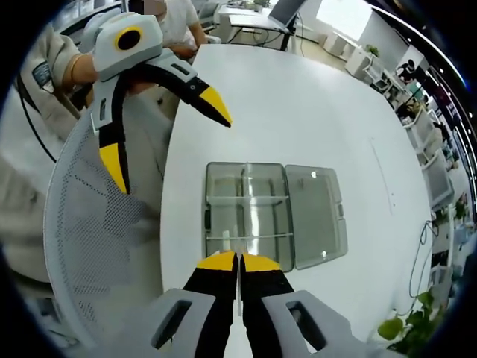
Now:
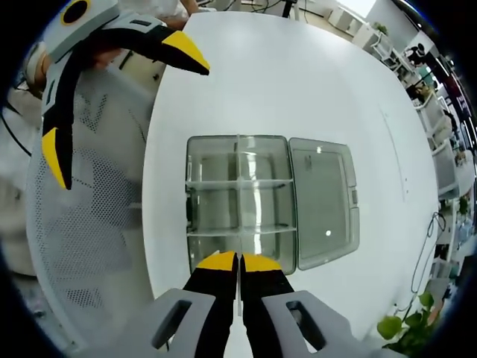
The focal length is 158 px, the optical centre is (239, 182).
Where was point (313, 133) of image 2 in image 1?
[305, 160]
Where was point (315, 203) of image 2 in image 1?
[307, 215]
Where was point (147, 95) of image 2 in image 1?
[166, 121]
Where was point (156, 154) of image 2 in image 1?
[175, 175]
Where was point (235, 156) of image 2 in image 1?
[242, 179]
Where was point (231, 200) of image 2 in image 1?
[239, 215]
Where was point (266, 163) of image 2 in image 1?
[267, 185]
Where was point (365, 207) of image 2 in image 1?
[351, 219]
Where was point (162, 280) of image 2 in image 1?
[174, 284]
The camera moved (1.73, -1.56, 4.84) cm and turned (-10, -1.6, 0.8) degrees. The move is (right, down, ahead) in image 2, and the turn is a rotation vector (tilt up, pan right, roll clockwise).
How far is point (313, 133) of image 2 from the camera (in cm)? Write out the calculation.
Match in image 1: (305, 160)
Lens distortion: too large to triangulate
Estimated depth: about 23.6 cm
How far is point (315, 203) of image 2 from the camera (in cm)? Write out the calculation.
Match in image 1: (307, 215)
Lens distortion: too large to triangulate
Estimated depth: about 18.5 cm
